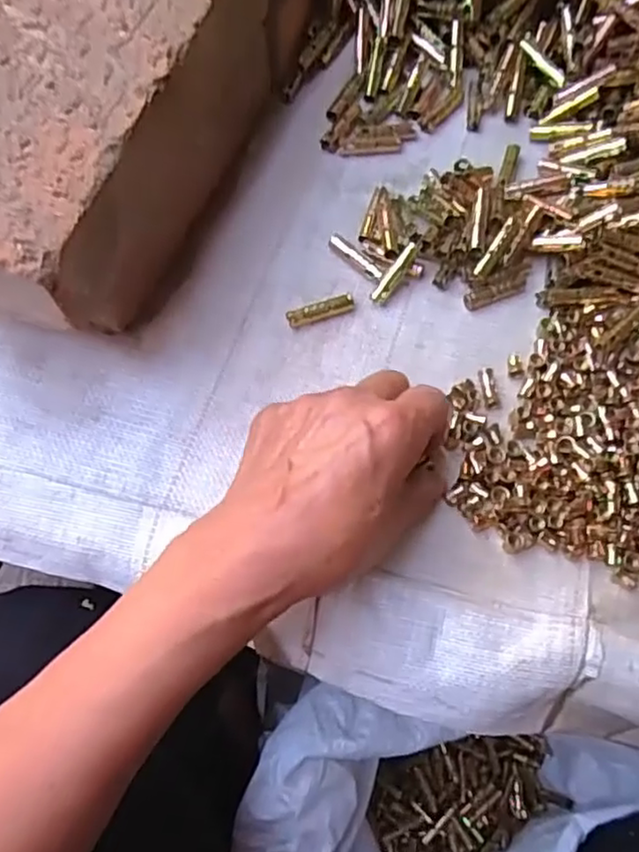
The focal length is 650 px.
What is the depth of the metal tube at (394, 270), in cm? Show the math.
Edges: (419, 244), (373, 303)
Actual size ≈ 4.4 cm
Size in pixels = √((419 - 373)² + (303 - 244)²) = 75 px
Depth = focal length × actual size / size in pixels = 650 × 4.4 / 75 = 38.1 cm
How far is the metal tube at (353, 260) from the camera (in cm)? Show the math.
Edges: (329, 237), (381, 279)
Actual size ≈ 3.9 cm
Size in pixels = √((381 - 329)² + (279 - 237)²) = 67 px
Depth = focal length × actual size / size in pixels = 650 × 3.9 / 67 = 37.8 cm
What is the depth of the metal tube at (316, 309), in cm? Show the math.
Edges: (287, 321), (354, 301)
Actual size ≈ 4.0 cm
Size in pixels = √((354 - 287)² + (321 - 301)²) = 70 px
Depth = focal length × actual size / size in pixels = 650 × 4.0 / 70 = 37.1 cm
